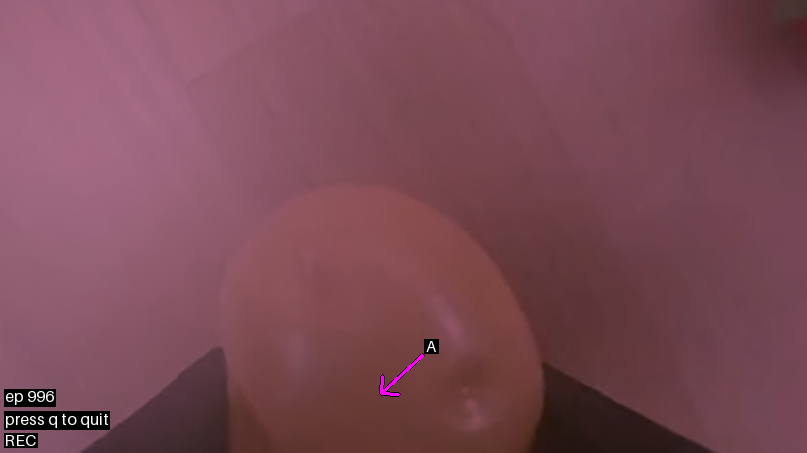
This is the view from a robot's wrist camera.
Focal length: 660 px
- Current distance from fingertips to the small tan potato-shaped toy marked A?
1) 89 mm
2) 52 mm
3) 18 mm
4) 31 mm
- 4
